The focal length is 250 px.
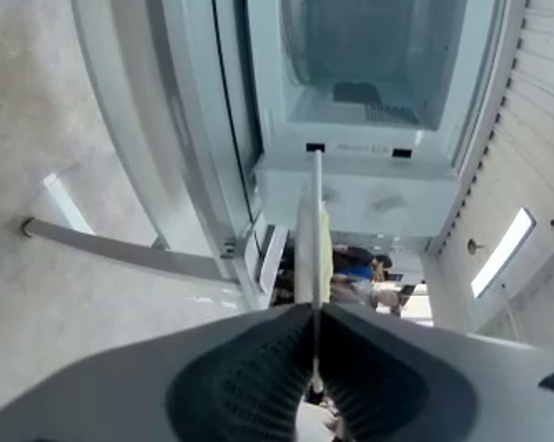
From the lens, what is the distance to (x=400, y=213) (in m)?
0.270

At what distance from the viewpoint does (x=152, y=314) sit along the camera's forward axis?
1.176 metres

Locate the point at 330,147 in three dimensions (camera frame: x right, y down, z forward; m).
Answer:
(0.059, -0.083, 0.268)

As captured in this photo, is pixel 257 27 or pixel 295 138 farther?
pixel 295 138

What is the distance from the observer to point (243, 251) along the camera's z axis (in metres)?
0.321

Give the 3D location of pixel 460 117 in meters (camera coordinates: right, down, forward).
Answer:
(0.186, -0.102, 0.200)

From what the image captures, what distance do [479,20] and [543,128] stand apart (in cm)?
256.4

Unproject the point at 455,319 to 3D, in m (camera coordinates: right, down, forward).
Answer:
(2.365, 1.452, 2.875)

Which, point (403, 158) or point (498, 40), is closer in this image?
point (403, 158)

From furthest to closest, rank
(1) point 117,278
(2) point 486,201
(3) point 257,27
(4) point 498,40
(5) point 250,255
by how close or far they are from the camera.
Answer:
(2) point 486,201
(4) point 498,40
(1) point 117,278
(5) point 250,255
(3) point 257,27

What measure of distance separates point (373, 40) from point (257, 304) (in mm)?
482

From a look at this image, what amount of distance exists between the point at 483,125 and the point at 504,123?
276 millimetres

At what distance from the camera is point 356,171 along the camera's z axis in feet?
0.832

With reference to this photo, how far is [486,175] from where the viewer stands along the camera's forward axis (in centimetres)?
236.8

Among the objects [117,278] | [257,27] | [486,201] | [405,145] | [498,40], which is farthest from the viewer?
[486,201]

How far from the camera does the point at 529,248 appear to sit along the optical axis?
162.2 centimetres

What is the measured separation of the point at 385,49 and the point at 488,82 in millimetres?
2950

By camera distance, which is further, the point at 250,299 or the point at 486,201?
the point at 486,201

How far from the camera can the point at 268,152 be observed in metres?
0.284

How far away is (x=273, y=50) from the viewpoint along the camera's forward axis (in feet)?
0.679

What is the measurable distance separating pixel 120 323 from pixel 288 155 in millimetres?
1089

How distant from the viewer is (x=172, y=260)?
0.445m

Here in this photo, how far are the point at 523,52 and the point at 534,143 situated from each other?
3.299ft
